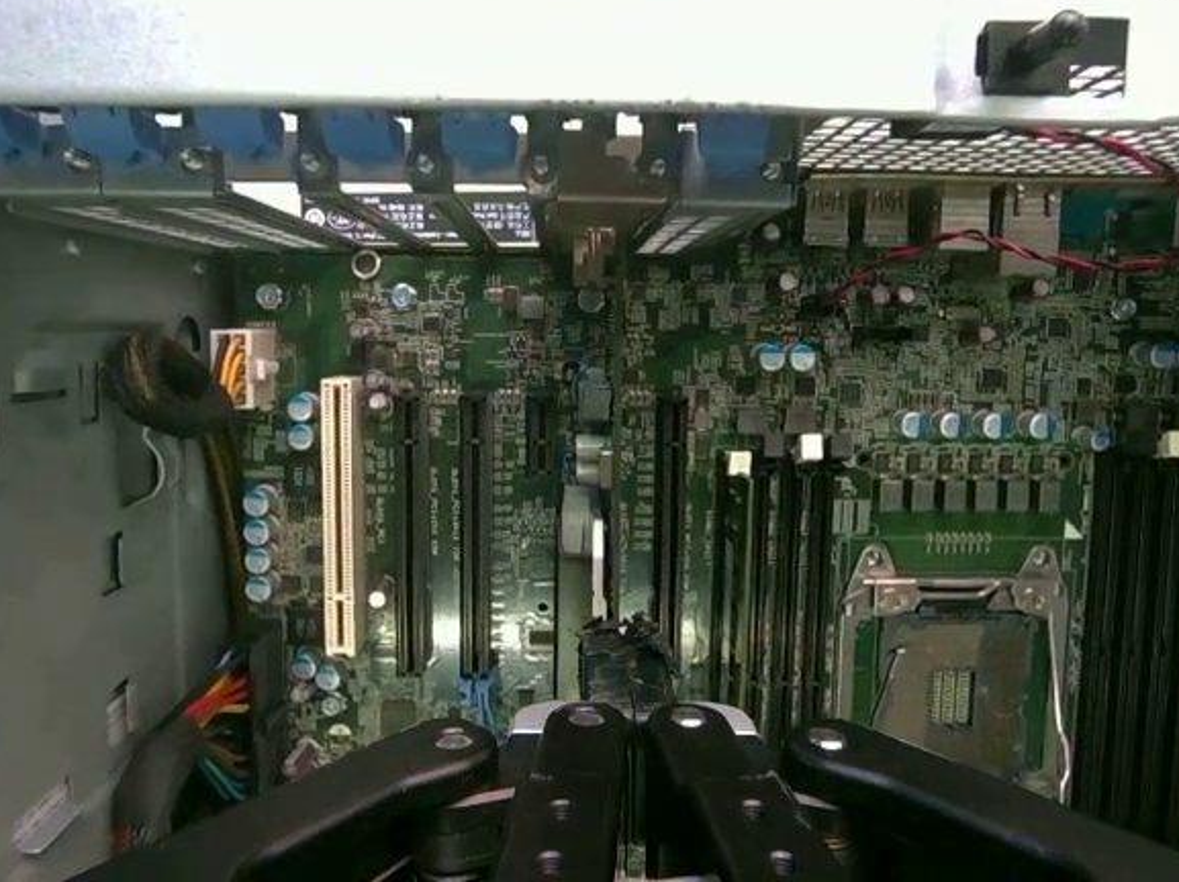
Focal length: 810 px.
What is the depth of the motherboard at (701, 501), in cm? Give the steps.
True size ≈ 27.6 cm
Edge pixels: (247, 487), (1103, 514)
Apparent size = √((1103 - 247)² + (514 - 487)²) = 856 px
Distance = focal length · true size / apparent size = 810 · 27.6 / 856 = 26.1 cm
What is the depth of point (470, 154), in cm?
13.4
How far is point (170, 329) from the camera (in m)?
0.223
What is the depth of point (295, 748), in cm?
26.1
